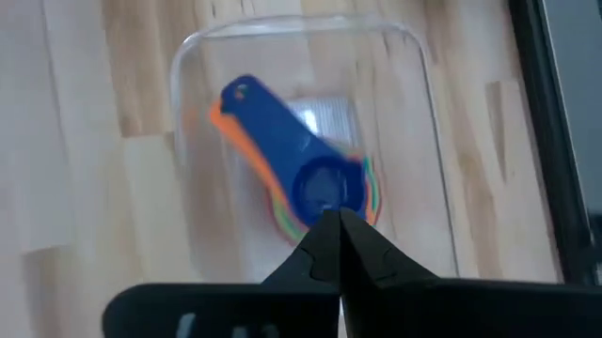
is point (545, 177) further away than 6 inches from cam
Yes
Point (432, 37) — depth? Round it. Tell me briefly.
12 inches.
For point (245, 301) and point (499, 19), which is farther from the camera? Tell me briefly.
point (499, 19)
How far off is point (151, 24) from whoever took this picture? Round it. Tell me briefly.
Estimated at 11 inches.
